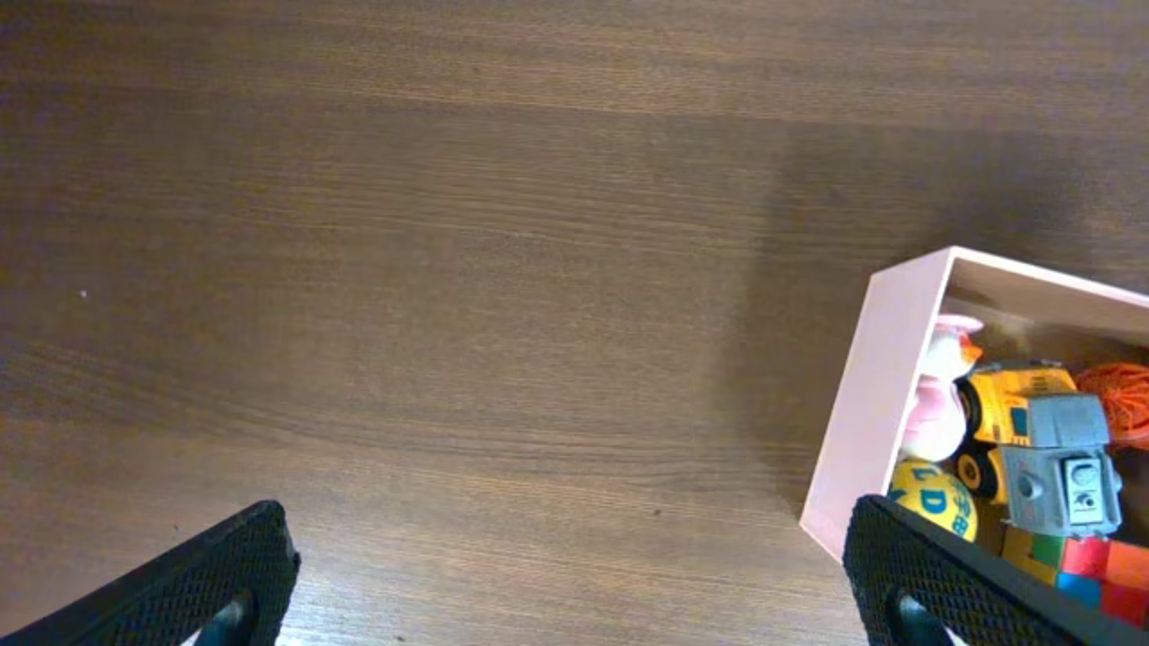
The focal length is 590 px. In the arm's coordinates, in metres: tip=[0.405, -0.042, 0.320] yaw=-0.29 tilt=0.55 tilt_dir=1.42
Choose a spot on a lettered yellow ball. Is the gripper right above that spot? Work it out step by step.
Lettered yellow ball: pixel (927, 490)
Where the gripper would land: (613, 413)
Error right in the picture ≈ 0.189 m
Error up in the picture ≈ -0.039 m
Picture right, in the arm's axes = (cos(yaw), sin(yaw)) = (cos(-0.29), sin(-0.29)) = (0.958, -0.286)
Picture up, in the arm's axes = (-sin(yaw), cos(yaw)) = (0.286, 0.958)
Move = error right × picture right + error up × picture up = 0.189 × (0.958, -0.286) + (-0.039) × (0.286, 0.958) = (0.170, -0.091) m
New position = tip + move = (0.405, -0.042) + (0.170, -0.091) = (0.575, -0.133) m
Length of the move = √(0.170² + (-0.091)²) = 0.193 m
Lined up (within 0.02 m)? 0.193 ≥ 0.02, so no
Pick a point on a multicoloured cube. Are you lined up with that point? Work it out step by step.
Multicoloured cube: pixel (1096, 567)
Where the gripper would land: (613, 413)
Error right in the picture ≈ 0.286 m
Error up in the picture ≈ -0.082 m
Picture right, in the arm's axes = (cos(yaw), sin(yaw)) = (cos(-0.29), sin(-0.29)) = (0.958, -0.286)
Picture up, in the arm's axes = (-sin(yaw), cos(yaw)) = (0.286, 0.958)
Move = error right × picture right + error up × picture up = 0.286 × (0.958, -0.286) + (-0.082) × (0.286, 0.958) = (0.251, -0.160) m
New position = tip + move = (0.405, -0.042) + (0.251, -0.160) = (0.656, -0.202) m
Length of the move = √(0.251² + (-0.160)²) = 0.298 m
Lined up (within 0.02 m)? 0.298 ≥ 0.02, so no
